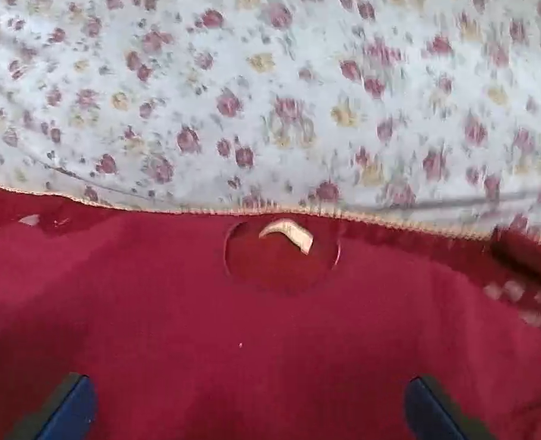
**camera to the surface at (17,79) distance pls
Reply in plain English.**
43.8 centimetres, roughly.

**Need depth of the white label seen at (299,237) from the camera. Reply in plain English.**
That's 32.5 centimetres.

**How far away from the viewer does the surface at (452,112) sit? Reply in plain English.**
Estimated at 33.8 centimetres.

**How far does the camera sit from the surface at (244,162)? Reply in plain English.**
38.1 centimetres.

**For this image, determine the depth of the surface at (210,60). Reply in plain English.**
Roughly 37.5 centimetres.

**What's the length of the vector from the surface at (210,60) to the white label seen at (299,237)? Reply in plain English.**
Estimated: 21.8 centimetres.

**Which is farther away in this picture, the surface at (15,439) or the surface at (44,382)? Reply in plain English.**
The farther one is the surface at (44,382).

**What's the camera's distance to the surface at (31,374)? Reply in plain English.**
The depth is 18.5 centimetres.

